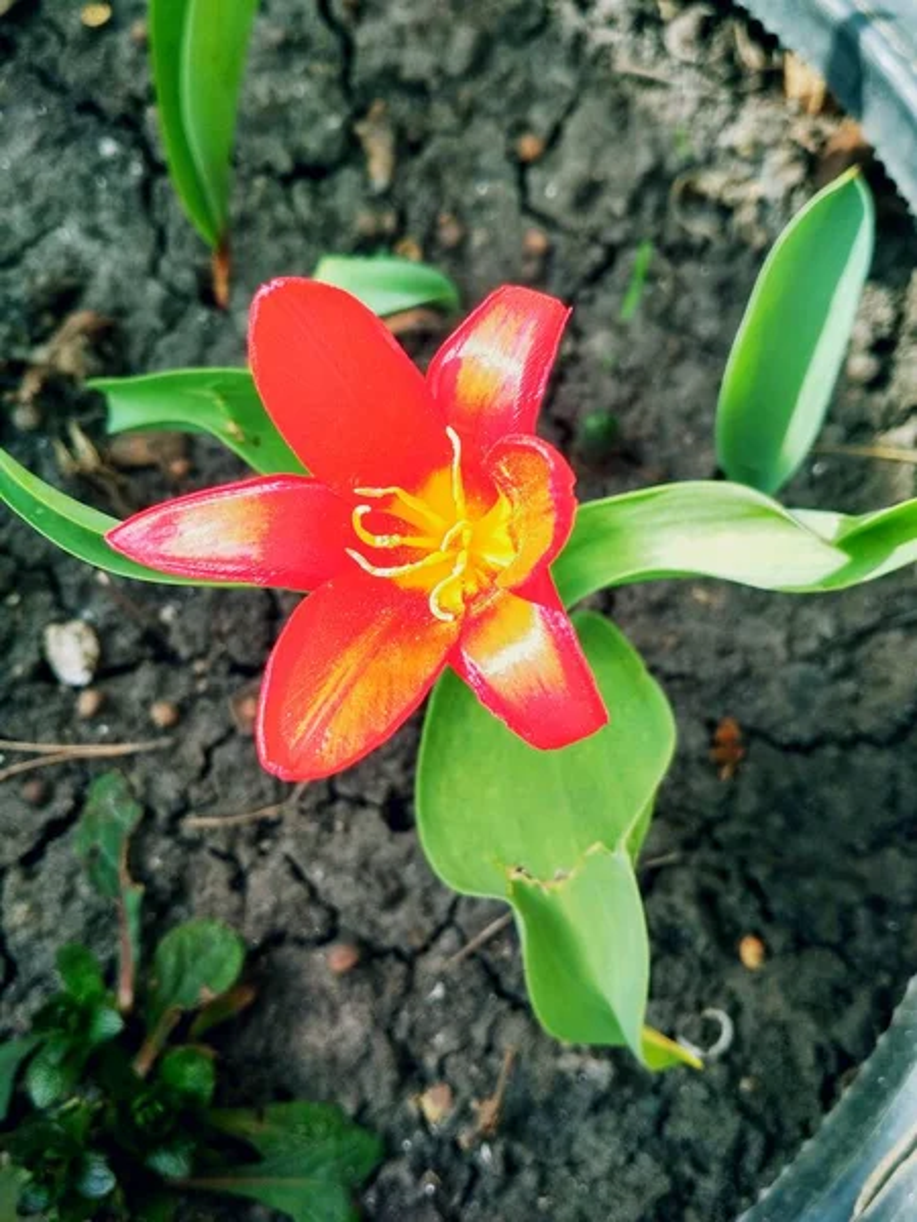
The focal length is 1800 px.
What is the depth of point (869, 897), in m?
0.410
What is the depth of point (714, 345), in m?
0.438
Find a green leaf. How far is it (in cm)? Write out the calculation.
Position in the image: (557, 838)
Opposite edges: (577, 618), (589, 1041)
Apparent span = sqrt((589 - 577)^2 + (1041 - 618)^2) = 423 px
True span ≈ 8.2 cm
Distance = focal length * true span / apparent span = 1800 * 8.2 / 423 = 34.9 cm
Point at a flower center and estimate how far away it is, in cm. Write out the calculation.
Position in the image: (439, 536)
Opposite edges: (357, 506), (508, 563)
Apparent span = sqrt((508 - 357)^2 + (563 - 506)^2) = 161 px
True span ≈ 2.9 cm
Distance = focal length * true span / apparent span = 1800 * 2.9 / 161 = 32.4 cm
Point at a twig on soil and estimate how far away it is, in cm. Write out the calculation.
Position in the image: (247, 813)
Opposite edges: (182, 825), (304, 791)
Apparent span = sqrt((304 - 182)^2 + (825 - 791)^2) = 127 px
True span ≈ 2.9 cm
Distance = focal length * true span / apparent span = 1800 * 2.9 / 127 = 41.1 cm
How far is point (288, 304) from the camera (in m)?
0.291
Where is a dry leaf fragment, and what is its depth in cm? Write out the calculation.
Position in the image: (378, 145)
Opposite edges: (373, 102), (382, 192)
Apparent span = sqrt((382 - 373)^2 + (192 - 102)^2) = 90 px
True span ≈ 2.2 cm
Distance = focal length * true span / apparent span = 1800 * 2.2 / 90 = 44.0 cm
